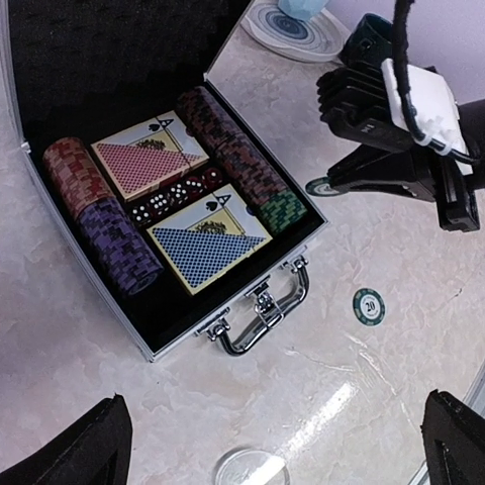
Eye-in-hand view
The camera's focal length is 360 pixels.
How do I reposition the tool tip sideways and up or down so it's aimed at the case? A rough figure will do.
Answer:
Left by 14 centimetres / up by 11 centimetres.
distance from fingertips to the green chip at pixel (369, 307)? A rough figure will do.
Answer:
28 centimetres.
how far ahead along the gripper direction is the case
A rough figure will do.
Answer:
21 centimetres.
